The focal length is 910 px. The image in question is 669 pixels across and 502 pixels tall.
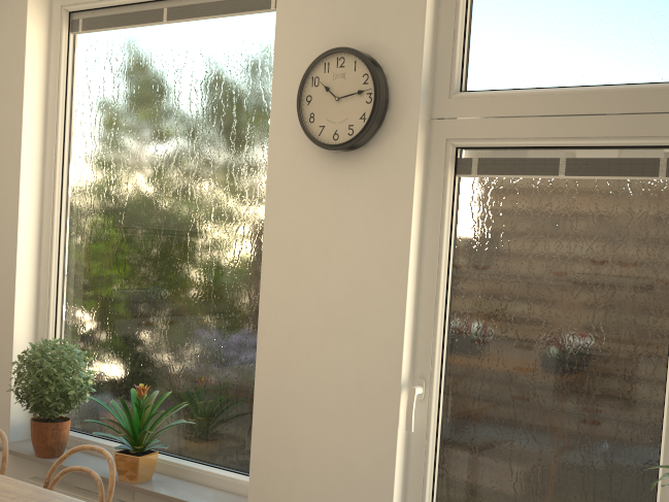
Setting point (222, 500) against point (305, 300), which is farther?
point (222, 500)

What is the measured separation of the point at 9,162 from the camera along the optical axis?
4.55 meters

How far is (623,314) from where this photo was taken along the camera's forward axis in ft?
9.43

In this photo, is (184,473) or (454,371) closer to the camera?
(454,371)

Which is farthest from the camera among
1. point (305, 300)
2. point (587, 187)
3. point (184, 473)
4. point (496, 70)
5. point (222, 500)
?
point (184, 473)

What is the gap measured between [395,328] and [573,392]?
657 mm

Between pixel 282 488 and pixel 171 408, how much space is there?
677 millimetres

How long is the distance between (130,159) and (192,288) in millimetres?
717

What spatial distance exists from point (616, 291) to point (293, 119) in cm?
139

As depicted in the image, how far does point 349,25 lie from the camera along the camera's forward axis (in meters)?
3.38

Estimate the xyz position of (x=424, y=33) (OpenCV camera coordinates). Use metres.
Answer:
(0.31, -0.75, 3.20)

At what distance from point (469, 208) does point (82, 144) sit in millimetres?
2165

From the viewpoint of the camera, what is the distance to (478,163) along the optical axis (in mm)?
3190

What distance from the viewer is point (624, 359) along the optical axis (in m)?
2.87

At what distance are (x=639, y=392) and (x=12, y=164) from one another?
10.4 ft

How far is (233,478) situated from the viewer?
385 centimetres

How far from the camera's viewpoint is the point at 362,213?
10.9ft

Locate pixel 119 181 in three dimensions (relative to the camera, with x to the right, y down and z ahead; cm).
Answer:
(-101, -32, 435)

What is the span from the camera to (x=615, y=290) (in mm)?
2892

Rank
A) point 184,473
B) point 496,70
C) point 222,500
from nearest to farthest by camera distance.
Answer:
point 496,70, point 222,500, point 184,473

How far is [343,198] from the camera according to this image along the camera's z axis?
3377 mm

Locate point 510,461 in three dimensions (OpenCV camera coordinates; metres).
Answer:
(0.60, 0.72, 3.08)

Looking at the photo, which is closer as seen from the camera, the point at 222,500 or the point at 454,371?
the point at 454,371
